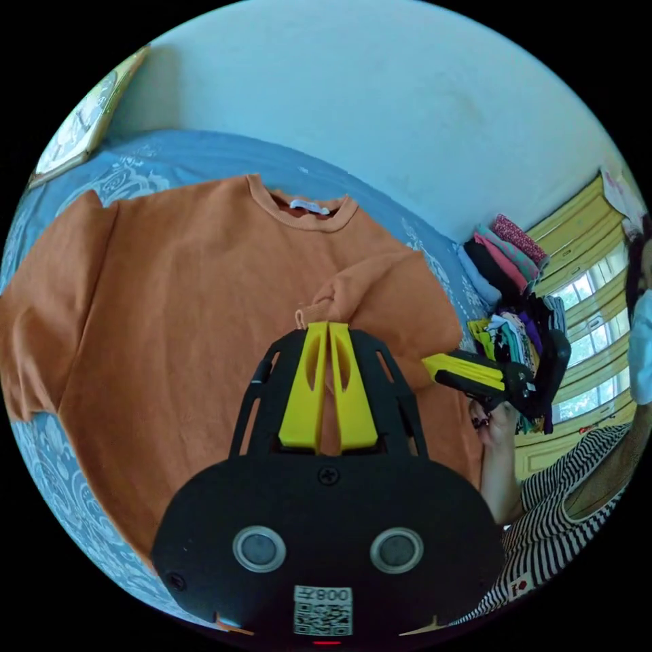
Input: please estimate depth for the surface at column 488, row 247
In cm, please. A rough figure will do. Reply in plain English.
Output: About 91 cm.
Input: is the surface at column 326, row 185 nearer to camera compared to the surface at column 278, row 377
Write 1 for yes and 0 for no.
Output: 0
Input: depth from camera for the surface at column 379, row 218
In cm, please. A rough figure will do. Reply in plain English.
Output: About 58 cm from the camera.
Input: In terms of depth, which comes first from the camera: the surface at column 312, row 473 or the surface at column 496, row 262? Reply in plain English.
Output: The surface at column 312, row 473.
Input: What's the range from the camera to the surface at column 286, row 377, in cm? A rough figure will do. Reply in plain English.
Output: Somewhere near 9 cm.
